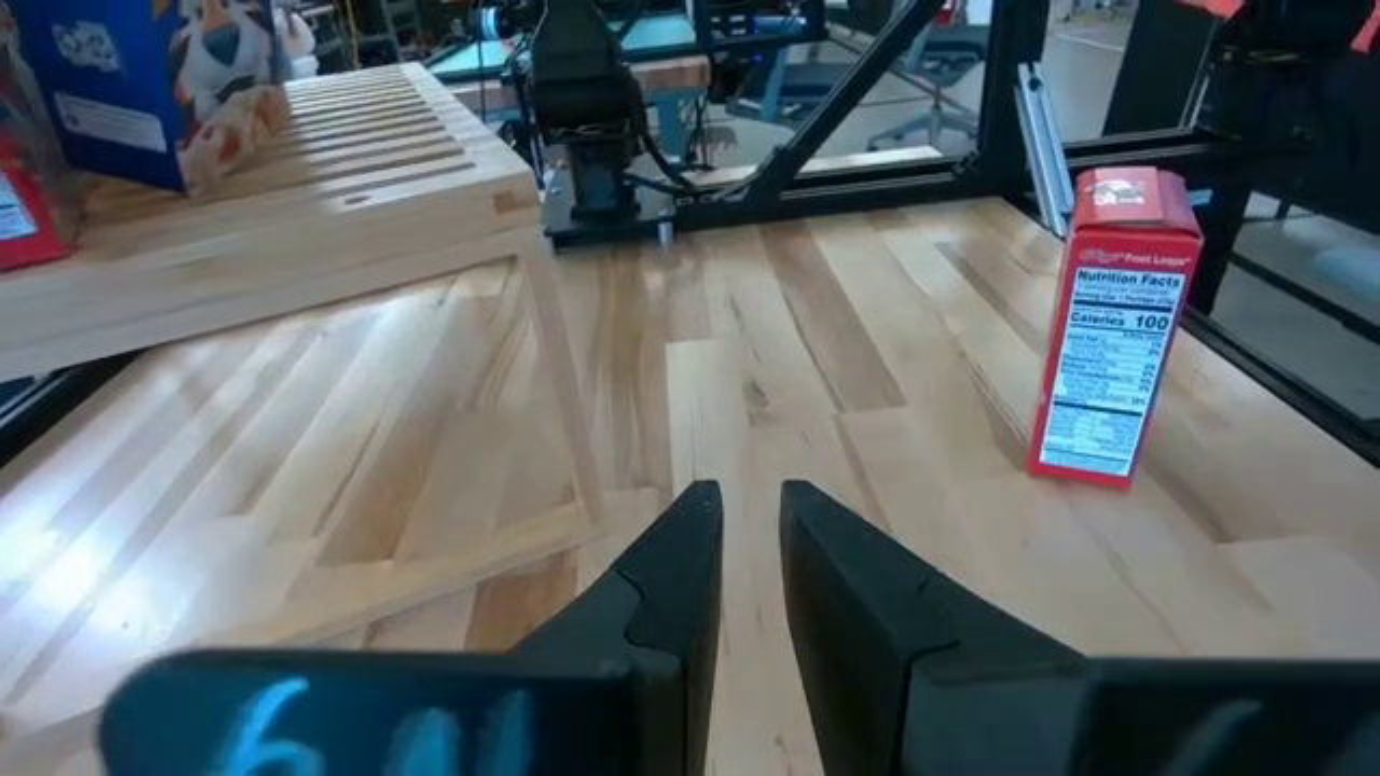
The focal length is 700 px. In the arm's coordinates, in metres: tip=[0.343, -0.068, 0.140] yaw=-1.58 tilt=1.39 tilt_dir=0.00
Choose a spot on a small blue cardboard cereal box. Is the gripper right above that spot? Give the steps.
Small blue cardboard cereal box: at (156, 67)
Going straight down, the gripper lands: below the image
Error right in the image ≈ -0.184 m
Error up in the image ≈ 0.170 m
Image right, in the arm's axes = (cos(yaw), sin(yaw)) = (cos(-1.58), sin(-1.58)) = (-0.009, -1.000)
Image up, in the arm's axes = (-sin(yaw), cos(yaw)) = (1.000, -0.009)
Move = error right × image right + error up × image up = -0.184 × (-0.009, -1.000) + 0.170 × (1.000, -0.009) = (0.172, 0.182) m
Target = tip + move = (0.343, -0.068) + (0.172, 0.182) = (0.515, 0.114) m
Length of the move = √(0.172² + 0.182²) = 0.250 m
Lined up (within 0.02 m)? 0.250 ≥ 0.02, so no
